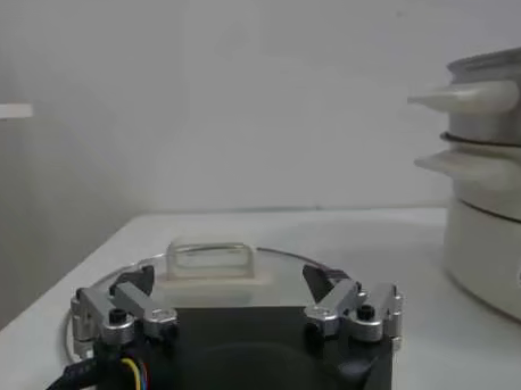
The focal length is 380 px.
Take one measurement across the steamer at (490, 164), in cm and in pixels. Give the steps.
True size ≈ 20.3 cm
Edge pixels: (490, 55), (490, 304)
Size in the image = 304 - 55 = 249 px
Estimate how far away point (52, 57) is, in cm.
69.3
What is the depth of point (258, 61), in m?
0.647
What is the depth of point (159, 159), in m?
0.710
